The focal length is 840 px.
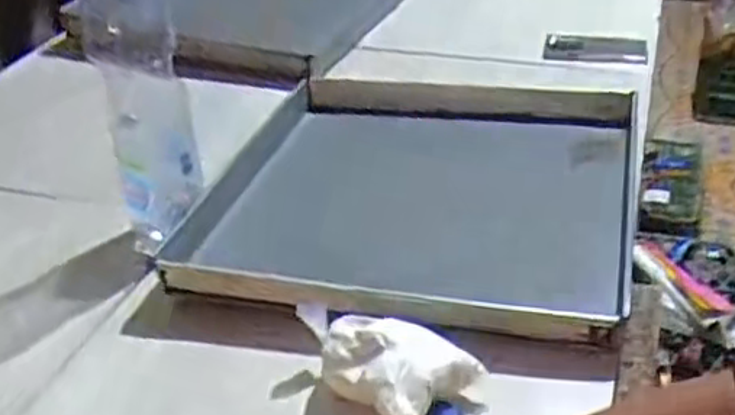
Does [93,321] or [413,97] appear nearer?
[93,321]

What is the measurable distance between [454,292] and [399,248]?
0.149 m

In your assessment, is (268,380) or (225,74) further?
(225,74)

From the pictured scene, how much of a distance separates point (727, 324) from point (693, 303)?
4.7 centimetres

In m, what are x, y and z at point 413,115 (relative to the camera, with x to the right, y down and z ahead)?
(0.065, -0.128, 1.163)

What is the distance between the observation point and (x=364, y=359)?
700 mm

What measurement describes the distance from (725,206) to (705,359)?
5.404 ft

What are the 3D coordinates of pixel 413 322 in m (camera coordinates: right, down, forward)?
(0.041, 0.101, 0.743)

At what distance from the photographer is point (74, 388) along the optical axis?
2.580 ft

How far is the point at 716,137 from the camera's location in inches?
107.16

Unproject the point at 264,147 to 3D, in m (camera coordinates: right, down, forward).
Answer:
(-0.157, -0.094, 1.328)

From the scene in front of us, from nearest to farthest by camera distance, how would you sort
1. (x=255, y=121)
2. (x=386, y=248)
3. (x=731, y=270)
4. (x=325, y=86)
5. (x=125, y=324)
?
1. (x=125, y=324)
2. (x=731, y=270)
3. (x=325, y=86)
4. (x=255, y=121)
5. (x=386, y=248)

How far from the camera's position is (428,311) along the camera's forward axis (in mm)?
767

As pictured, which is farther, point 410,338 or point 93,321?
point 93,321

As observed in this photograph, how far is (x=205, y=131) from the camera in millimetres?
1396

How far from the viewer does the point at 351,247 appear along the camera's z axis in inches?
60.63

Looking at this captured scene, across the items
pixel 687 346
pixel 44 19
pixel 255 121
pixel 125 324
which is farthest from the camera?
pixel 44 19

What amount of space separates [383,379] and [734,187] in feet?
7.177

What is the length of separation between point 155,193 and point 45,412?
0.817 feet

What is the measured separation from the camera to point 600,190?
4.293 ft

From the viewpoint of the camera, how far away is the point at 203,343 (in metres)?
0.816

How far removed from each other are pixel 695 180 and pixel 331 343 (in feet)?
6.688

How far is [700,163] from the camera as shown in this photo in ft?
8.123
